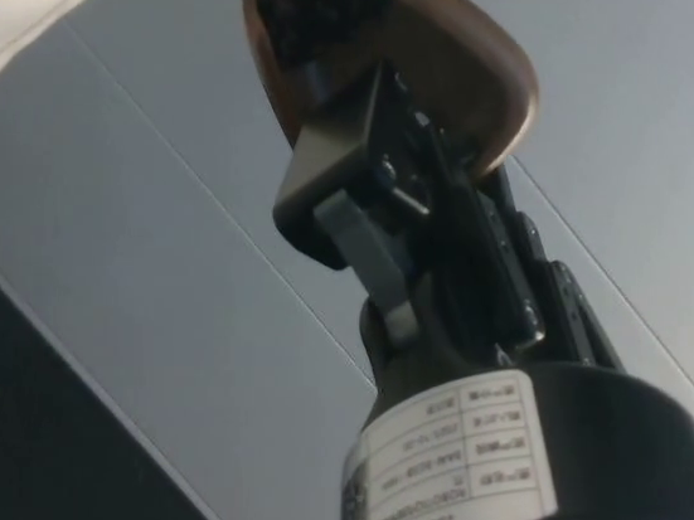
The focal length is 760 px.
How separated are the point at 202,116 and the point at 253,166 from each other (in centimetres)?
10.8

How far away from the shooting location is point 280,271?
1245 millimetres

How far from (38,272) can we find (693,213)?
1076mm

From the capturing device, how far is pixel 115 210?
1261 millimetres

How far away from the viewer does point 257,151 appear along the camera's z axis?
1183 mm

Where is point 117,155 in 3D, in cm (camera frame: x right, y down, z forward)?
(-36.3, -16.6, 122.5)

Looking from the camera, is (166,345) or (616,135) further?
(166,345)

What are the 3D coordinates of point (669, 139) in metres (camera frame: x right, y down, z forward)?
(0.486, -0.182, 1.156)

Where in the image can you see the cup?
(461,64)

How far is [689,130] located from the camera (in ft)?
3.762

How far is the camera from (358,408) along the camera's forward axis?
1.308 metres

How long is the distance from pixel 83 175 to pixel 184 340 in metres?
0.320

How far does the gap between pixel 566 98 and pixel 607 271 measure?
0.944 ft

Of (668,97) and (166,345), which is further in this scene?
(166,345)

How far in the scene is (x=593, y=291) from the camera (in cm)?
125.5

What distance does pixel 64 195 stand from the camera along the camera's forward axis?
1266mm

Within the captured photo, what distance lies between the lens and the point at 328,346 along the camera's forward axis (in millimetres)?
1278

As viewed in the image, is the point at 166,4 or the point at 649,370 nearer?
the point at 166,4
